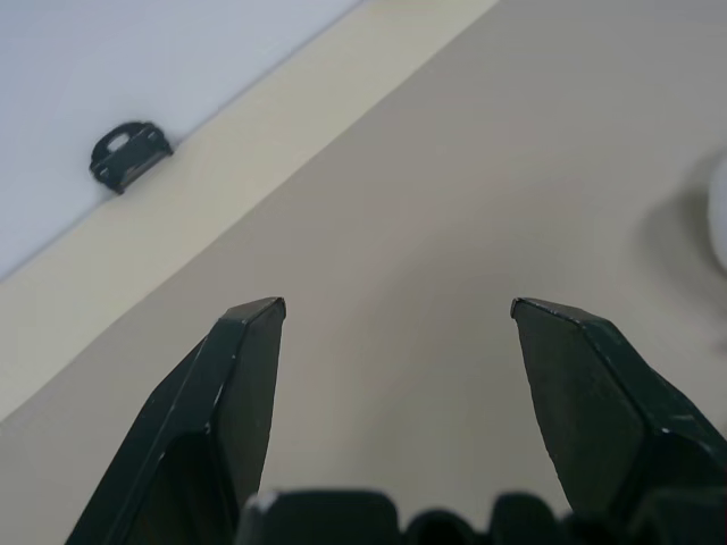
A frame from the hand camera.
Along the optical axis, what's the offset from the spot at pixel [124, 459] to the spot at pixel [668, 279] (meters)? Use a full sentence. The spot at pixel [668, 279] is more remote from the camera than the spot at pixel [124, 459] by 0.140 metres.
Need depth of the spot at pixel [627, 374] from the camera. Use meters. Use a full sentence. Seen from the camera, the spot at pixel [627, 374] lies at a depth of 0.065 metres.
Distance of the spot at pixel [317, 24] from camera < 1.4 metres? Yes
I need to know which is nearer the camera, the spot at pixel [194, 385] or the spot at pixel [557, 308]. Use a full sentence. The spot at pixel [194, 385] and the spot at pixel [557, 308] differ in depth, and the closer of them is the spot at pixel [194, 385].
What's the distance to the spot at pixel [223, 529] from the camera position (meters)? Use a full sentence. Relative to the camera, the spot at pixel [223, 529] sits at a depth of 0.065 metres.
